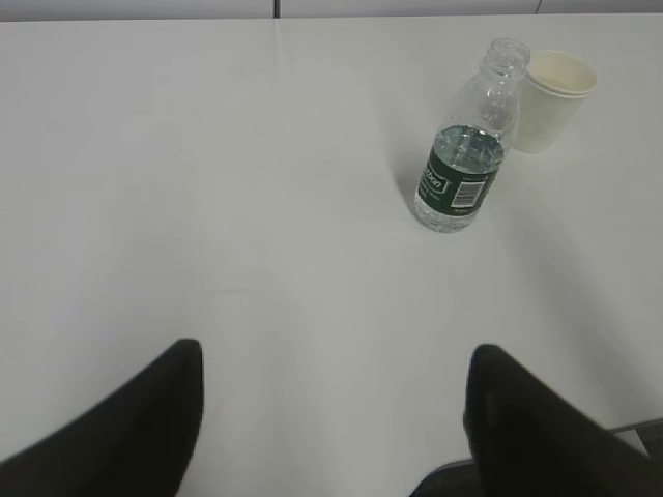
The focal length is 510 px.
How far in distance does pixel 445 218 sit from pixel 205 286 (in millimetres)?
216

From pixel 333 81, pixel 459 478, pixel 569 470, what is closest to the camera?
pixel 569 470

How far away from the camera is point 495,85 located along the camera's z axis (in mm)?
374

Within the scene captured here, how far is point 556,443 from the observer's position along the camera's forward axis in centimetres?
7.9

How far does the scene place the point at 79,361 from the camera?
0.363 metres

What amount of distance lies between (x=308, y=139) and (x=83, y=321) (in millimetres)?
279

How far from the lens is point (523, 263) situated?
1.494 ft

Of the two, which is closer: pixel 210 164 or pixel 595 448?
pixel 595 448

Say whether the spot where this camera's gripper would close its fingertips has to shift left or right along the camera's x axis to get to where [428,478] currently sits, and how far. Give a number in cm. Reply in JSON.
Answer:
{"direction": "right", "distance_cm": 5.9}

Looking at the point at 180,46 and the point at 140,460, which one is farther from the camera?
the point at 180,46

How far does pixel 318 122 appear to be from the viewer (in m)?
0.560

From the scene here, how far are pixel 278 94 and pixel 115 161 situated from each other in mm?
195

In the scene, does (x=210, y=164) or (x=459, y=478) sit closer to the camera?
(x=459, y=478)

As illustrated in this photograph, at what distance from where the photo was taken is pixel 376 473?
33.2cm

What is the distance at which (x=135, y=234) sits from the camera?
0.440 metres

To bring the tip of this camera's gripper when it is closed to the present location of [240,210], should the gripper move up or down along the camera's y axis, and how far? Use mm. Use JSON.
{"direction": "up", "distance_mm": 54}

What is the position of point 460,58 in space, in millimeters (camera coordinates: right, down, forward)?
(165, -231, 670)

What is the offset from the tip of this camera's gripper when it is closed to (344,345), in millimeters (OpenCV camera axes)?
(5, 52, 268)

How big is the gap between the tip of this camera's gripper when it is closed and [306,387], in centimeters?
25.8

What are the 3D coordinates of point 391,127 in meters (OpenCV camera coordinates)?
(0.063, -0.119, 0.566)

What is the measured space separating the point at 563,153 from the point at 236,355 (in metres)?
0.411

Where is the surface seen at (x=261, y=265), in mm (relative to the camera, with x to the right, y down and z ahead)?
(-62, 27, 430)

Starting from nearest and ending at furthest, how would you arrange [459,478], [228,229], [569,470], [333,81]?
[569,470] → [459,478] → [228,229] → [333,81]

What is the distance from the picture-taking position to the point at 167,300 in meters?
0.401

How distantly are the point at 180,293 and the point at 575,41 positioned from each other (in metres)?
0.646

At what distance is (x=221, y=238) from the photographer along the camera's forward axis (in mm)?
445

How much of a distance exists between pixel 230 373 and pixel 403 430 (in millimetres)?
128
